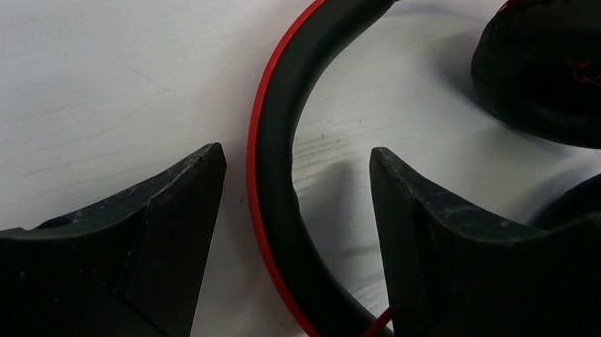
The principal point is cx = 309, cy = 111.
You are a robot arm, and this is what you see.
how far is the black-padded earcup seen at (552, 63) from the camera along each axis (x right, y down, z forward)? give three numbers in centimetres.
(8.7, -1.7, 13.8)
